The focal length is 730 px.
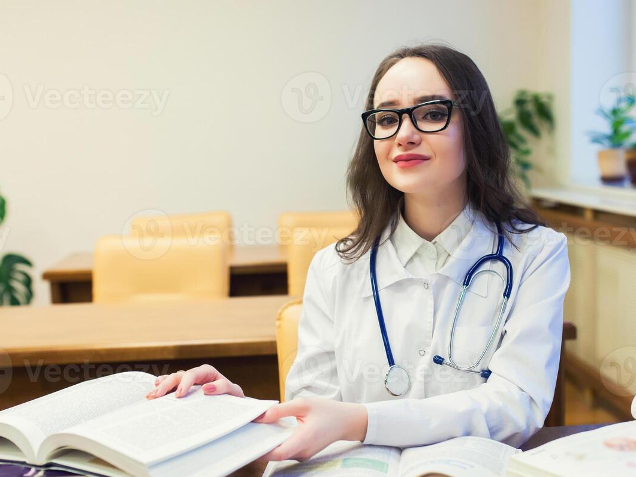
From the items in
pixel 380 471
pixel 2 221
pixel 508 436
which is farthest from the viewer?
pixel 2 221

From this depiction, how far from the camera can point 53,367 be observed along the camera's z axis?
1941mm

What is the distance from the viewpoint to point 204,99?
4408mm

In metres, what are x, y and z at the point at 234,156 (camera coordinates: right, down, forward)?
(-0.50, -0.49, 4.45)

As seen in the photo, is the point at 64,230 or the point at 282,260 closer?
the point at 282,260

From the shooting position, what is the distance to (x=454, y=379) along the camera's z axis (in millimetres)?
1234

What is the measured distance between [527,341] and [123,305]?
4.94 feet

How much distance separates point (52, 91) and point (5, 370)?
2.87m

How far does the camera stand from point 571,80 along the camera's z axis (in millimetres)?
3909

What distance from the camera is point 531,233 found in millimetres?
1298

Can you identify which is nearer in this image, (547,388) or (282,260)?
(547,388)

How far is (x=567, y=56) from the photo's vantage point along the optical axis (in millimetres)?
3917

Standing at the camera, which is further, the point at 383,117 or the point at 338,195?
the point at 338,195

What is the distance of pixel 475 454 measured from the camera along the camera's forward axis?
87cm

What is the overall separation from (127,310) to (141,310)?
46 millimetres

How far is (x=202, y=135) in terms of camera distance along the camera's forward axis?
14.5 feet

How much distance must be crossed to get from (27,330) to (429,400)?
141 centimetres

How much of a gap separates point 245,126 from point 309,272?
3.13m

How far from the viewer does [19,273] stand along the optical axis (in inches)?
173

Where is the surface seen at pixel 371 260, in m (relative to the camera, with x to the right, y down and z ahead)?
(0.10, 0.04, 1.35)

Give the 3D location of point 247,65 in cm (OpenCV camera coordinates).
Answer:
(-42, -103, 440)

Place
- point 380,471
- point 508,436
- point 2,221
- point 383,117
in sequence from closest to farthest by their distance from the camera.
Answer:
1. point 380,471
2. point 508,436
3. point 383,117
4. point 2,221

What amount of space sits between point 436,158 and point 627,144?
270cm
